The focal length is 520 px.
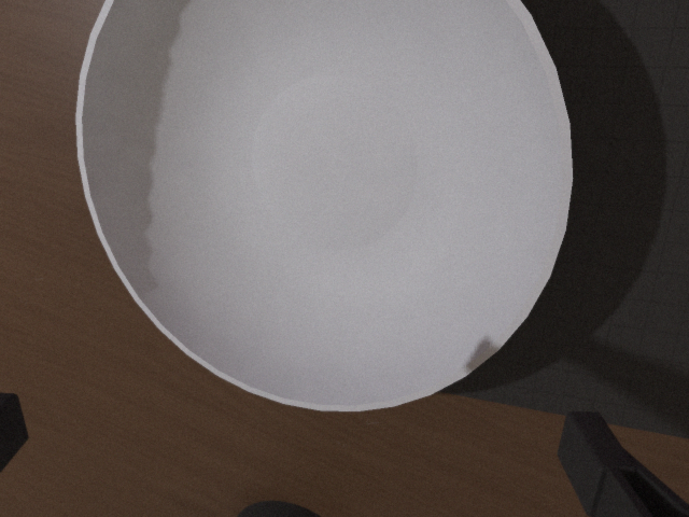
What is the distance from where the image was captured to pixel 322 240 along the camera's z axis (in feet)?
0.814

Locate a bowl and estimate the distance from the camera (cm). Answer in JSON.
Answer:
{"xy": [327, 185], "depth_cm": 23.8}

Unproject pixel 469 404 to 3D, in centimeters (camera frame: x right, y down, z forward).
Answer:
(6.2, 7.3, 25.9)

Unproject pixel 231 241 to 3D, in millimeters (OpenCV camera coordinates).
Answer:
(-55, -8, 256)

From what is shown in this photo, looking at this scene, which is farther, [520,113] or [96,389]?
[96,389]

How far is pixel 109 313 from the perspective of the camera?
1.031ft

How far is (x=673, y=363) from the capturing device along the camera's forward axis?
8.70 inches

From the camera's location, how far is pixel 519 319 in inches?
7.21

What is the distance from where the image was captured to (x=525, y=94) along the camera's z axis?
17.4cm

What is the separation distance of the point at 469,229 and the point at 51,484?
0.372 metres

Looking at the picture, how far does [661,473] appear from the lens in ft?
0.788

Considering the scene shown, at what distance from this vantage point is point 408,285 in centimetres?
23.4

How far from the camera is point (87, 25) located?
0.254 m

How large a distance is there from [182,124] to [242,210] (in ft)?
0.157

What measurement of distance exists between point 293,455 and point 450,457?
9.3cm

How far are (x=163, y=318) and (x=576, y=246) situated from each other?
0.602ft

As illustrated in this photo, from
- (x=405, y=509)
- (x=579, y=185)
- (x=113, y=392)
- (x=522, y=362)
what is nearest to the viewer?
(x=579, y=185)

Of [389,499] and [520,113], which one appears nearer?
[520,113]
